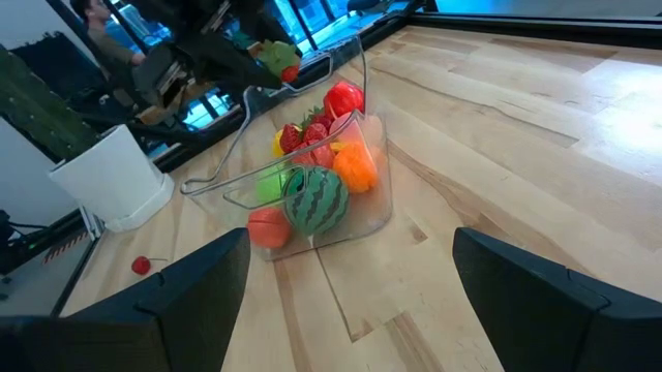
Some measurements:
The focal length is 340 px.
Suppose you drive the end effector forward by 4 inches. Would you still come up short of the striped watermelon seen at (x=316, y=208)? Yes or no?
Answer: yes
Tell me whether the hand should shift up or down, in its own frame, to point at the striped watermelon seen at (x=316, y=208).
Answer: down
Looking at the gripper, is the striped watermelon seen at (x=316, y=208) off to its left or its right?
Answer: left
